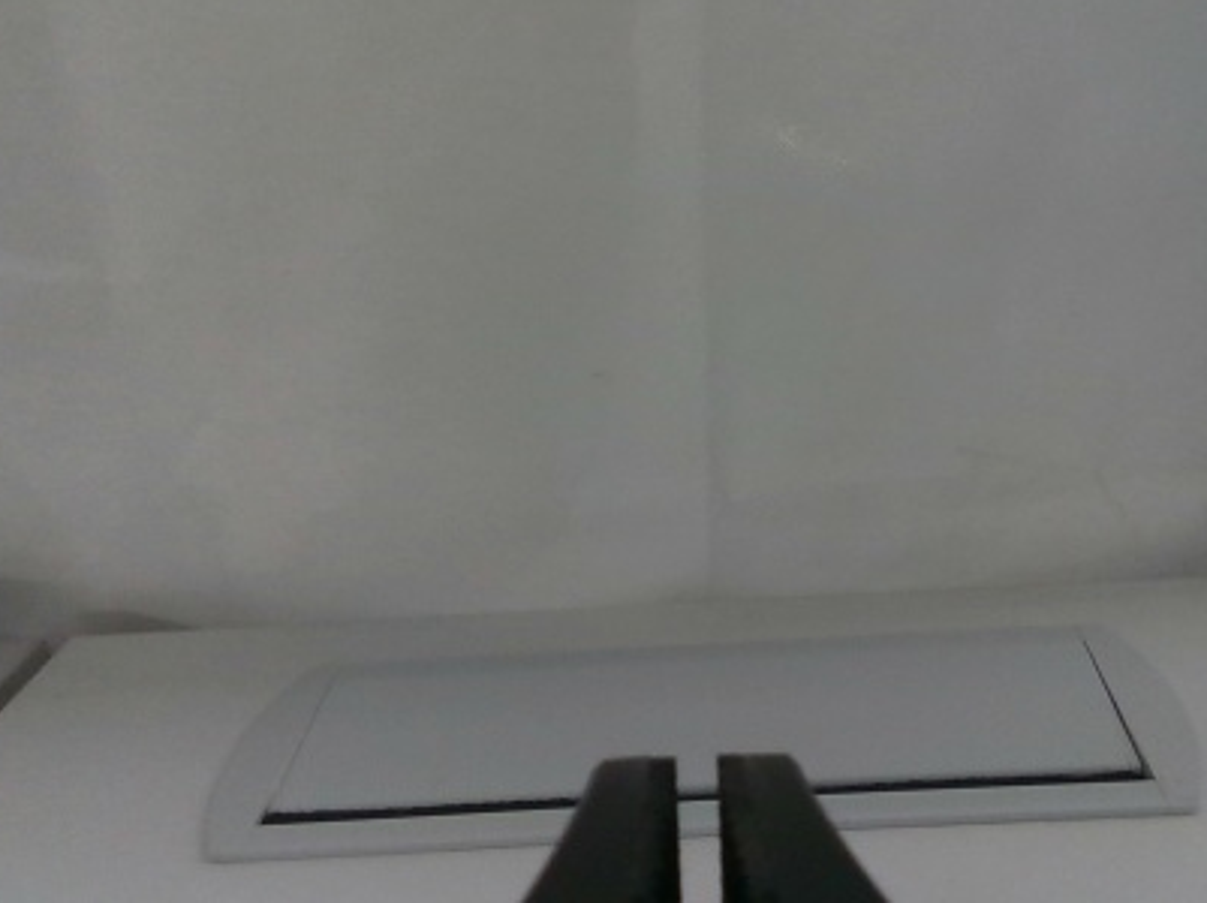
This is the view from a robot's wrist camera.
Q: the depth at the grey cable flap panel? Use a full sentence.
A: The distance from the camera to the grey cable flap panel comes out to 0.487 metres.
